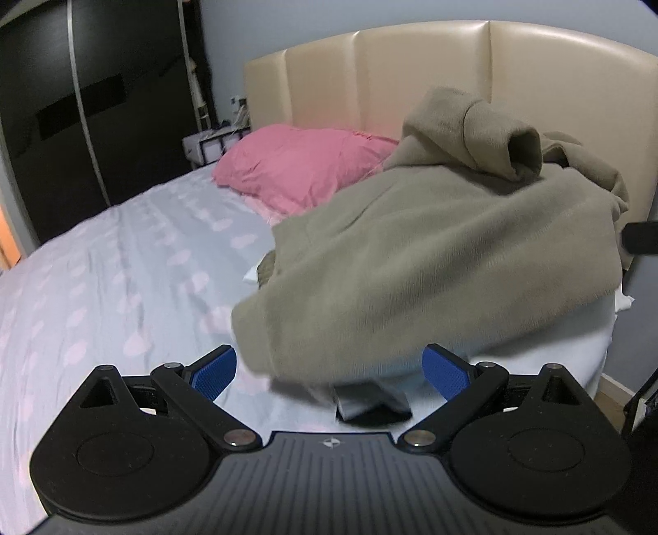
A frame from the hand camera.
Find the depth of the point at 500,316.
About 213 mm.

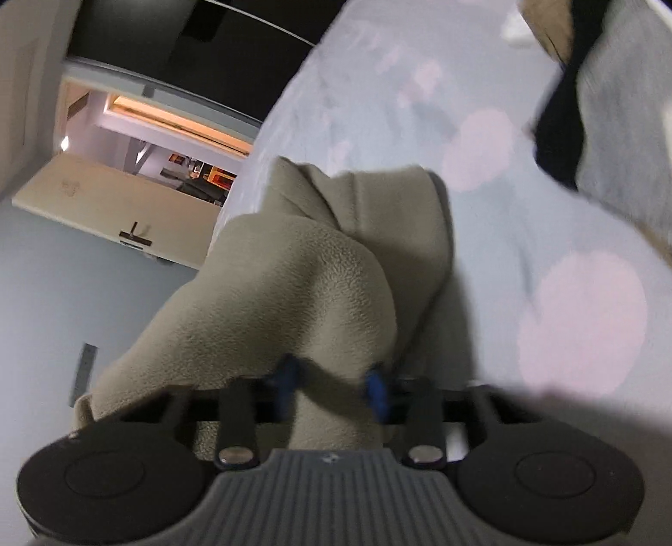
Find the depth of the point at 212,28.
About 1472 mm.

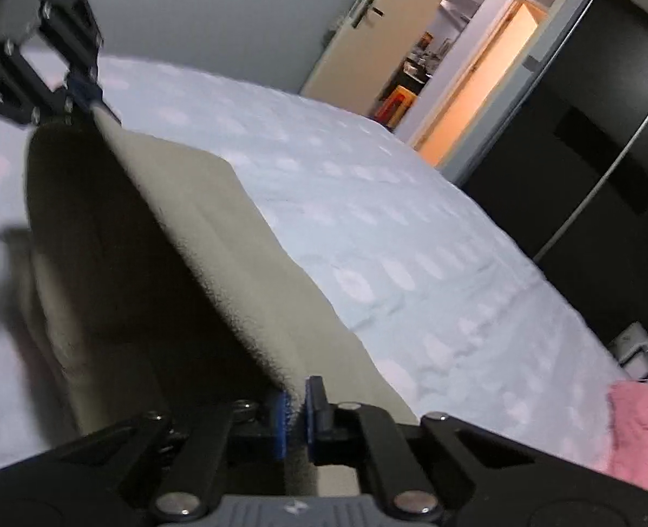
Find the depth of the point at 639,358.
About 1303 mm.

